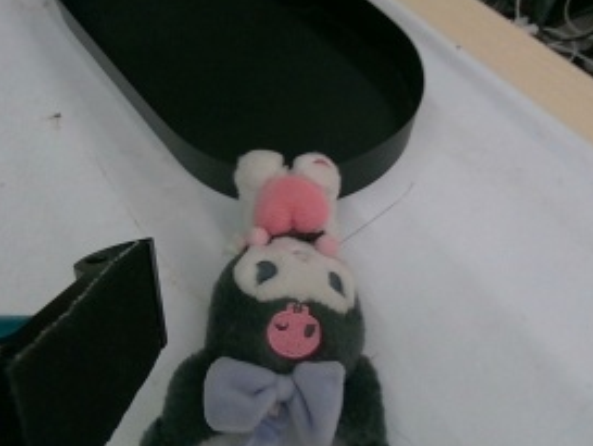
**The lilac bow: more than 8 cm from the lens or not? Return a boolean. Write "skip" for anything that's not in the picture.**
True

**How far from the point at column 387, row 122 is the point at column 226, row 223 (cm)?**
11.3

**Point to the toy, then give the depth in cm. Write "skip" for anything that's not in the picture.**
column 279, row 353, 16.0 cm

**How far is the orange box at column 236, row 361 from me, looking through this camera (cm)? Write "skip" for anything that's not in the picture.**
skip

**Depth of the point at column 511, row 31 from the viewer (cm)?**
36.4

